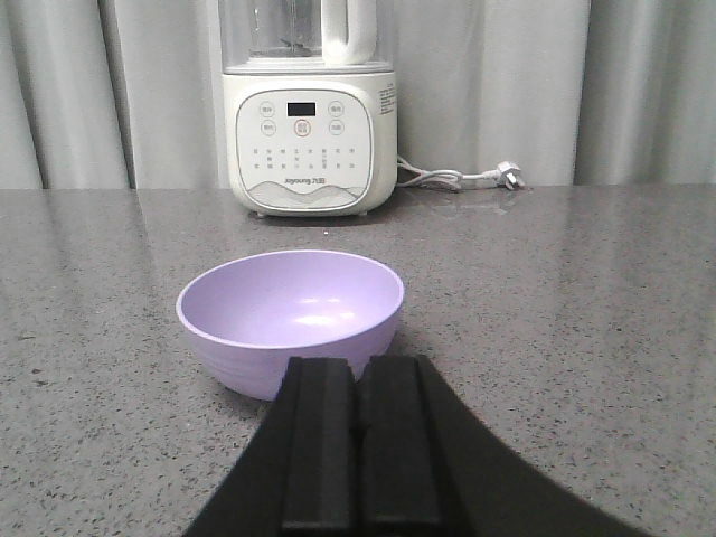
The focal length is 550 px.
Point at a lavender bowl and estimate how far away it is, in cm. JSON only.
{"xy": [262, 310], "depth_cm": 37.9}
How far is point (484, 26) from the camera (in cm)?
75.1
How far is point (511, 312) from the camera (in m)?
0.43
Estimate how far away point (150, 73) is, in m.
0.77
